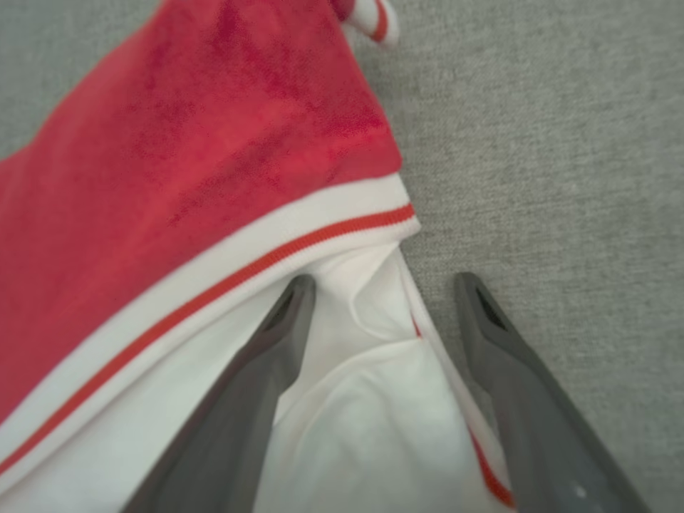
What's the z-distance of pixel (621, 385) from the camera? Round it. Tell me briefly.
Answer: Depth: 3 inches.
Report the point-to-point distance between pixel (545, 144) and pixel (308, 367). Round it. Tell me briefly.
Answer: Somewhere around 3 inches.
Compute the depth of pixel (330, 397) in camera coordinates. Round it. Tell me briefly.
Answer: Somewhere near 4 inches.
